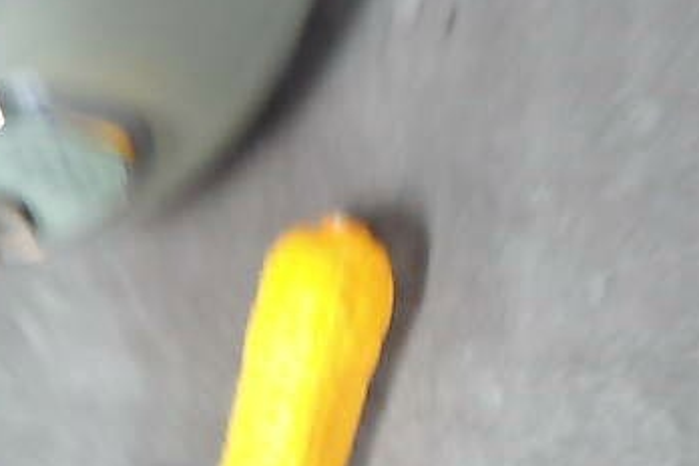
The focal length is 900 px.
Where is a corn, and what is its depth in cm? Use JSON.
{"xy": [324, 300], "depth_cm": 28.4}
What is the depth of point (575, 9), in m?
0.287
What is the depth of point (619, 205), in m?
0.274
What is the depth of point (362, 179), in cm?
32.4
